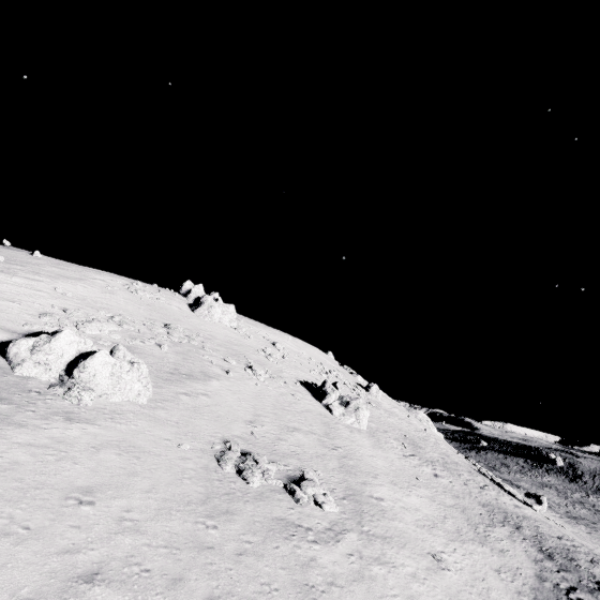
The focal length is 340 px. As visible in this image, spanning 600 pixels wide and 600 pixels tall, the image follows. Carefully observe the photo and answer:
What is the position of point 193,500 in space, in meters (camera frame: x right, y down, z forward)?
(-4.27, 8.19, 14.06)

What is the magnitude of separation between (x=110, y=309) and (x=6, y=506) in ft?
82.7

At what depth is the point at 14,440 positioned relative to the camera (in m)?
13.2

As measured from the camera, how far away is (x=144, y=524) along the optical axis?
11.9 metres

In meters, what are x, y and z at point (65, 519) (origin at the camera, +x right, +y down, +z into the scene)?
(-7.14, 6.76, 10.84)

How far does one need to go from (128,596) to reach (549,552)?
27297 mm

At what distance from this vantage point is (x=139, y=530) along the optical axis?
11520 millimetres

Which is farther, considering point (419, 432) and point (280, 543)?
point (419, 432)

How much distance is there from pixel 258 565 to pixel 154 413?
10399 mm

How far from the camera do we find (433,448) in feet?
140

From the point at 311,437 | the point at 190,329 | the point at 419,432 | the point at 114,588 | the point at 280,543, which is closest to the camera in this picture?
the point at 114,588

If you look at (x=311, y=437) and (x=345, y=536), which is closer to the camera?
(x=345, y=536)

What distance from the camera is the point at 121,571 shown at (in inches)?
388

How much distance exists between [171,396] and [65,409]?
22.0 ft

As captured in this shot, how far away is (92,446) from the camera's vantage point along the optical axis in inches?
579

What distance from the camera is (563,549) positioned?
23.9 metres

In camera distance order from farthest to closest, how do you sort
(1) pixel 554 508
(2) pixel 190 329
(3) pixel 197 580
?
(1) pixel 554 508, (2) pixel 190 329, (3) pixel 197 580

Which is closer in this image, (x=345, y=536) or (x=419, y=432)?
(x=345, y=536)

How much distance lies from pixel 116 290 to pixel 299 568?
35.3m

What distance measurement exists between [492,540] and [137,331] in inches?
1235

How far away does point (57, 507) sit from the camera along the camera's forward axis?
1112 centimetres

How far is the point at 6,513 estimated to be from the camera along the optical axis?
1023 centimetres

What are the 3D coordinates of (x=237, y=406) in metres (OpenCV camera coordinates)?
(-4.58, 8.01, 25.61)
